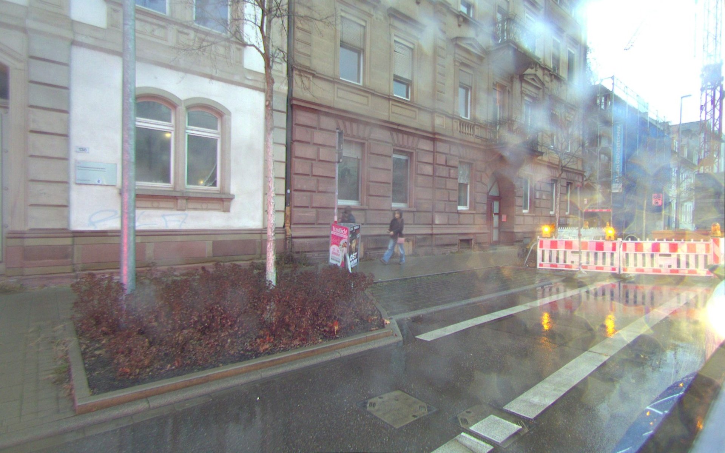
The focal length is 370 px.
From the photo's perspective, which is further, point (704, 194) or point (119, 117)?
point (704, 194)

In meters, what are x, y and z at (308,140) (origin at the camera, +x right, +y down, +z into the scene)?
(-1.37, -2.15, 10.35)

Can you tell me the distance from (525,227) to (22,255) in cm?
1837

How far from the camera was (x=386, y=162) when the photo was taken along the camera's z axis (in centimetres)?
1231

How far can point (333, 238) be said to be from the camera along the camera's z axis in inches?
322

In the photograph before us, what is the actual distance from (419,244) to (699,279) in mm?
7672

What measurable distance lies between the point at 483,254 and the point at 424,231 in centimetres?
255

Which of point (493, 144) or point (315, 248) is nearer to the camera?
point (315, 248)

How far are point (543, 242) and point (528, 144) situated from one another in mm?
6078

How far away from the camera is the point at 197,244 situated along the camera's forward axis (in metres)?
8.59

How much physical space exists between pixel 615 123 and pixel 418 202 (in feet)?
54.4

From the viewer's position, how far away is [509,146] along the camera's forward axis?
1532 cm

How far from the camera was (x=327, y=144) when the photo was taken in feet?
35.5

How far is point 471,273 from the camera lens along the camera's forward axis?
10.4 metres

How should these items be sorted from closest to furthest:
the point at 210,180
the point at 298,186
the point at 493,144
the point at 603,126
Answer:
the point at 210,180
the point at 298,186
the point at 493,144
the point at 603,126

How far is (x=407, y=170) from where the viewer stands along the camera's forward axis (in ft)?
43.8

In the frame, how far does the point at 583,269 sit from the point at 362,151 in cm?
715

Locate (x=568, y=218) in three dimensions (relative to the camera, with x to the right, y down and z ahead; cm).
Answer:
(1224, -19, 2177)

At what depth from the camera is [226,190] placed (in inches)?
356

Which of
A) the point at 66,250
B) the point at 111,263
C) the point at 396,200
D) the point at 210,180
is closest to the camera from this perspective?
the point at 66,250

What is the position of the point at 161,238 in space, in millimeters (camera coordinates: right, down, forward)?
(-4250, 345, 8130)

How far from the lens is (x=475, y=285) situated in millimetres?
8624

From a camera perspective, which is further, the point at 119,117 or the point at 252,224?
the point at 252,224
